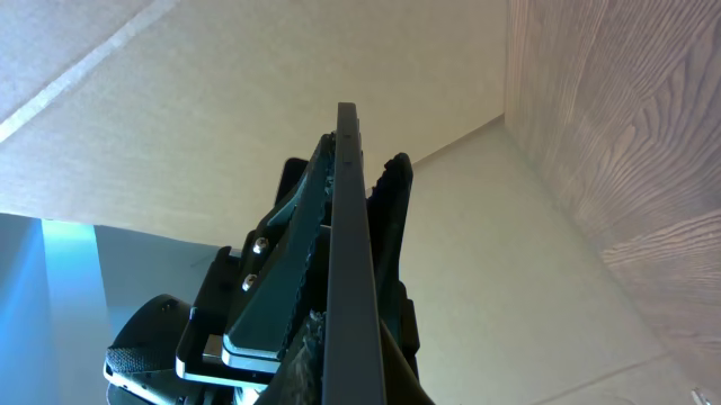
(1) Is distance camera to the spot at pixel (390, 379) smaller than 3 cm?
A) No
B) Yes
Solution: A)
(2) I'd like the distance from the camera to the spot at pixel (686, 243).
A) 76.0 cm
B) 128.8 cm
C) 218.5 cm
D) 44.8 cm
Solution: D)
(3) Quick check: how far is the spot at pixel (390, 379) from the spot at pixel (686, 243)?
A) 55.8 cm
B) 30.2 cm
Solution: A)
